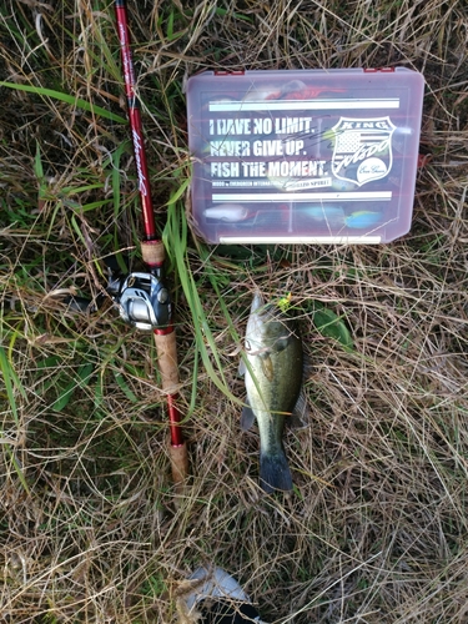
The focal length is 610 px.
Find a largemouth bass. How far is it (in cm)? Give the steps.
Location: (272, 387)
Endpoints: (257, 292), (272, 489)
Apparent size = √((272 - 257)² + (489 - 292)²) = 198 px
Real size ≈ 21.8 cm
Distance from the camera = focal length · real size / apparent size = 610 · 21.8 / 198 = 67.2 cm
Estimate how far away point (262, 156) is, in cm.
65.8
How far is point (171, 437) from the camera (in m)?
0.725
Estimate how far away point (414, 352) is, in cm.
73.0
